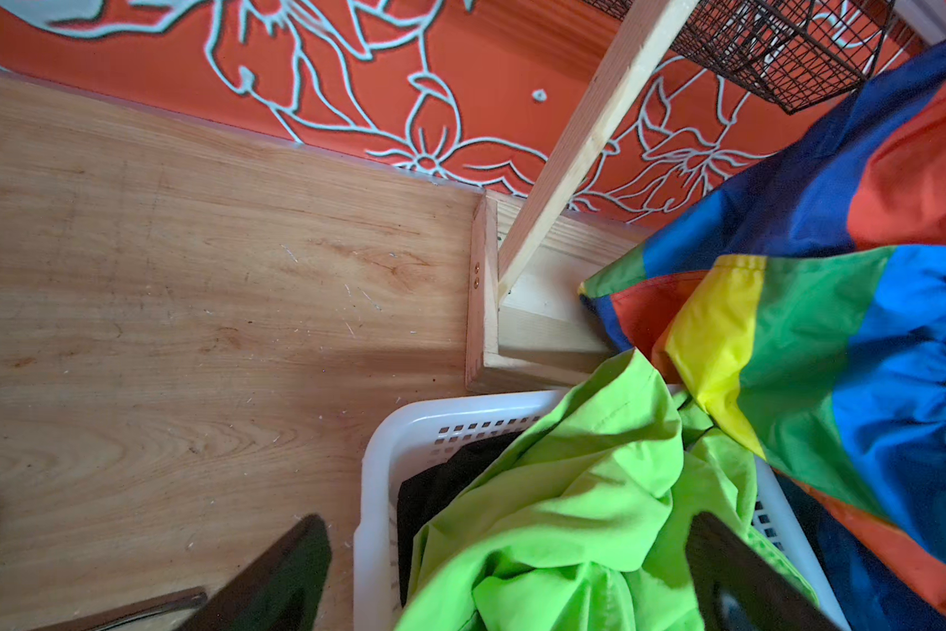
required lateral move for the white basket at (427,430) ... left
remaining stroke from fingertips to the white basket at (427,430) ... 4.9 inches
